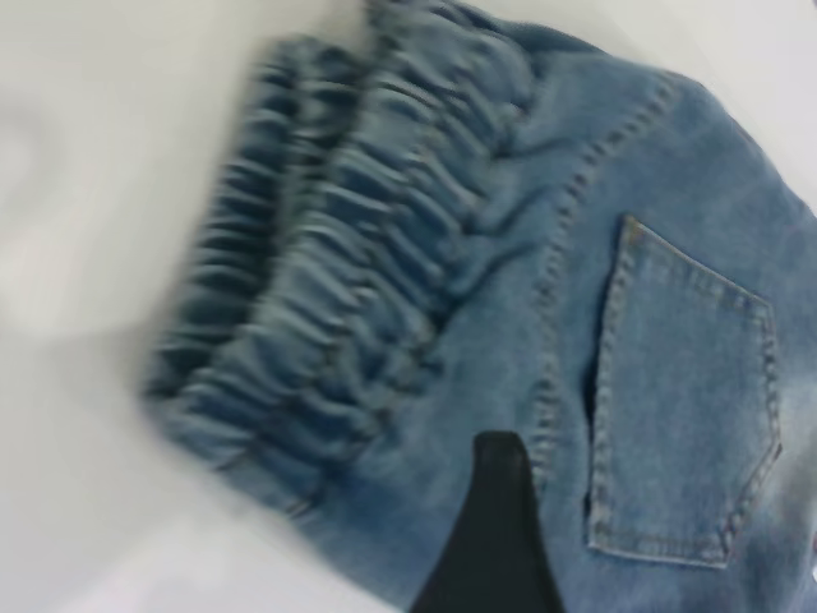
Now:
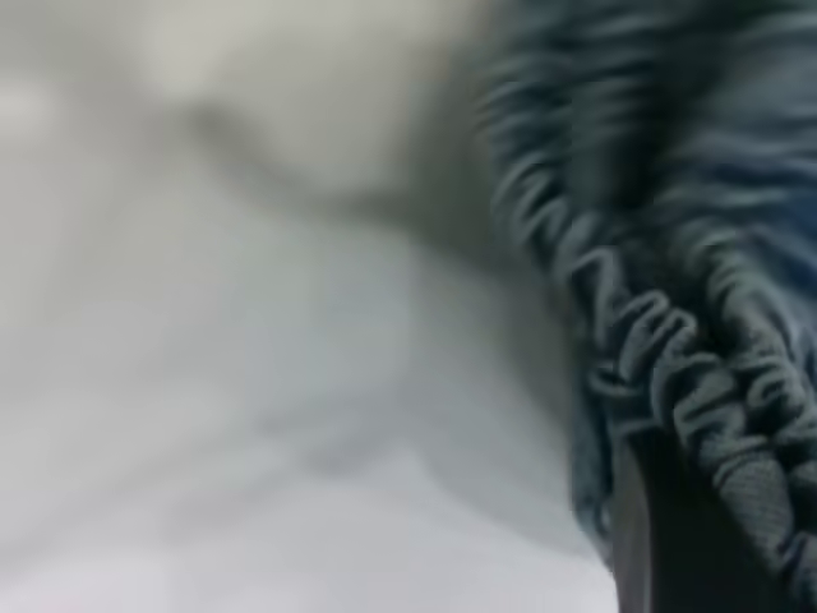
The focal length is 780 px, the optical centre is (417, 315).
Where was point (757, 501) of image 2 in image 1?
on the gripper
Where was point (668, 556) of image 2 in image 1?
on the gripper
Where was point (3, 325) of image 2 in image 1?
out of view
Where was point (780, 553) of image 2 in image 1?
on the gripper
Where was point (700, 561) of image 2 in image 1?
on the gripper
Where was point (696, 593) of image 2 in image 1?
on the gripper
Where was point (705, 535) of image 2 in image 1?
on the gripper
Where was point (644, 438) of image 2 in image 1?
on the gripper
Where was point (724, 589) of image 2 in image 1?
on the gripper
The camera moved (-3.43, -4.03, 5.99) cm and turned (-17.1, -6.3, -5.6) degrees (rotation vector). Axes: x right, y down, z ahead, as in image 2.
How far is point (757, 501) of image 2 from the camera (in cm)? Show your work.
In image 1: it moves with the camera, so can't triangulate
Depth ≈ 10.7 cm
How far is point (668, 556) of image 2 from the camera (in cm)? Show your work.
In image 1: it moves with the camera, so can't triangulate
Depth ≈ 9.0 cm
